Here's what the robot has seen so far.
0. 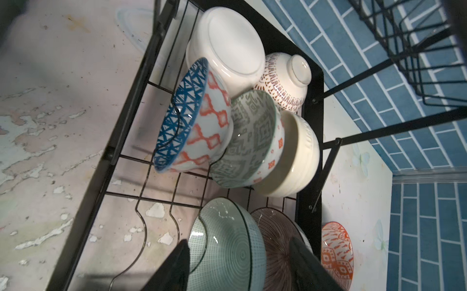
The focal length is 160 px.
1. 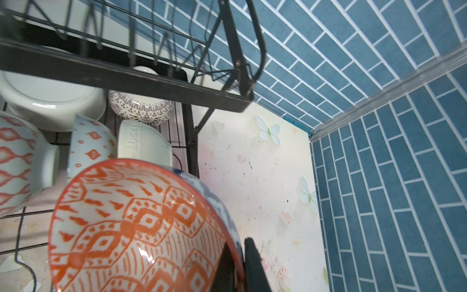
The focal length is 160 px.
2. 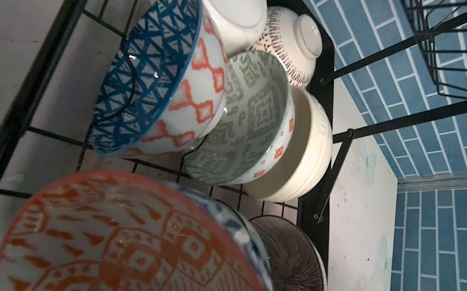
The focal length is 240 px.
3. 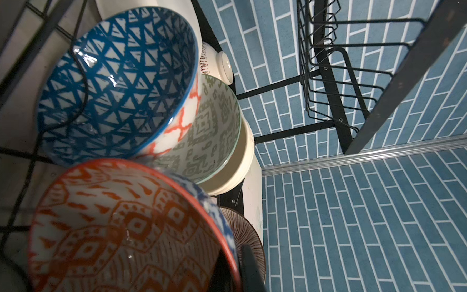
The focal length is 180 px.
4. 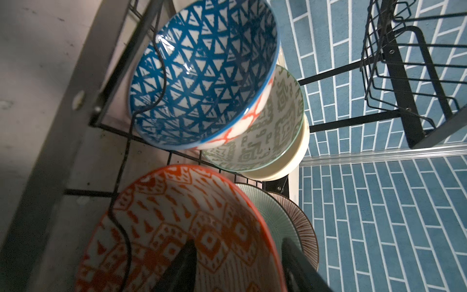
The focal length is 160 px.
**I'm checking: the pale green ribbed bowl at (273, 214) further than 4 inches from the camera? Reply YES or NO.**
YES.

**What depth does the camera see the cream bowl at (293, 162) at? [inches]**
7.2

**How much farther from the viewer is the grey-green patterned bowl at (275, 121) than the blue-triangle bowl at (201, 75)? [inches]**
1.5

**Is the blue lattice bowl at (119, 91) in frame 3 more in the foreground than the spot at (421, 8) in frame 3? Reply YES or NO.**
YES.

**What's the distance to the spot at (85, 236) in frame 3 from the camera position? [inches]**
4.3

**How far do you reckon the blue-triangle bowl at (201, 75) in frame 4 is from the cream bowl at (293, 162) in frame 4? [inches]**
5.0

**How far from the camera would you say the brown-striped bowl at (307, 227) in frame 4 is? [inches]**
7.3

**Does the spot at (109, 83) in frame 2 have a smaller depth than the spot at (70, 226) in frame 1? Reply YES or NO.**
NO.

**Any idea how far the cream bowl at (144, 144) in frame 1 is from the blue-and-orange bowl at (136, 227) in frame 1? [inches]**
4.6

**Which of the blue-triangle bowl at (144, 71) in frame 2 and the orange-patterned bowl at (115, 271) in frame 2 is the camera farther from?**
blue-triangle bowl

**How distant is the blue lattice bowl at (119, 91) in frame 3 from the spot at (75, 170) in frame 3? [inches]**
3.8

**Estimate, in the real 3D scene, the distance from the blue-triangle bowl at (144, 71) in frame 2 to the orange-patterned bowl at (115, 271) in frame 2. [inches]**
5.9

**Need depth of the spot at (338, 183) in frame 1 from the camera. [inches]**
23.0

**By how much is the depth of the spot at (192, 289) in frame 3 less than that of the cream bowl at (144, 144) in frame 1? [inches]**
3.8

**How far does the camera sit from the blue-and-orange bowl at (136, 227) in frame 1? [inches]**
4.9

